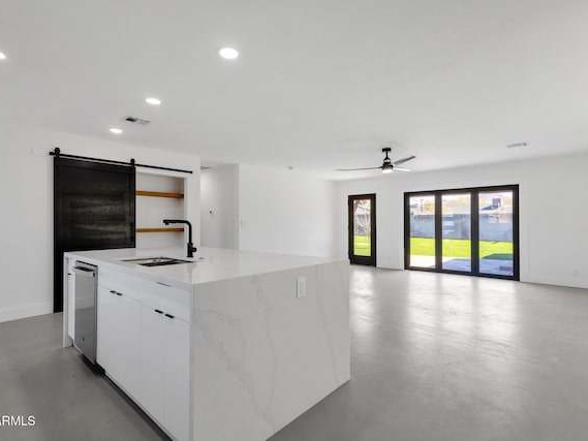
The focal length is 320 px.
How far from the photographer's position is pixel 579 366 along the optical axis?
2.77 meters

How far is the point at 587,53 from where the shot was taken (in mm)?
2409

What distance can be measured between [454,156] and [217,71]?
16.5 ft

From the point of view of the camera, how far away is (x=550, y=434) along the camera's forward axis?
6.21ft

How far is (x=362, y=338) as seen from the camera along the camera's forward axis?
11.2ft

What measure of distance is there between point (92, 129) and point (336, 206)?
6712 mm

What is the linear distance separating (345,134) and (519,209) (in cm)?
456

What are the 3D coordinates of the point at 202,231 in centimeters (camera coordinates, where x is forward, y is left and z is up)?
(783, 229, -28)

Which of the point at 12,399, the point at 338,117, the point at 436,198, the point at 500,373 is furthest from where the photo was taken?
the point at 436,198

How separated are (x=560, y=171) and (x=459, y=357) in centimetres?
534

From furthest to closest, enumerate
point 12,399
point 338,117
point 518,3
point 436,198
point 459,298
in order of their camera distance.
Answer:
point 436,198 > point 459,298 > point 338,117 > point 12,399 > point 518,3

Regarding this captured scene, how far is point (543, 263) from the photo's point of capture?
637 cm

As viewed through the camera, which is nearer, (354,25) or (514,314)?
(354,25)

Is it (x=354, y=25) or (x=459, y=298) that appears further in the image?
(x=459, y=298)

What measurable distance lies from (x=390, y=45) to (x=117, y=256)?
2.81m

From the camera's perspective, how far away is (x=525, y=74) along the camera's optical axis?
2759 millimetres

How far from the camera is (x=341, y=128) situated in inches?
170

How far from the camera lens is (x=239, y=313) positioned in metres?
1.69

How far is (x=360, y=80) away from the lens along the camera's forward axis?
2857mm

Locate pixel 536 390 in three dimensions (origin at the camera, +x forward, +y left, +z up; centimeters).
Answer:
(237, -181, -127)

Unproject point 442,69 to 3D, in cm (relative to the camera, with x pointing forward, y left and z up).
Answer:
(266, -125, 127)

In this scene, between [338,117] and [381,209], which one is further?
[381,209]

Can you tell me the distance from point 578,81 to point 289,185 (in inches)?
230
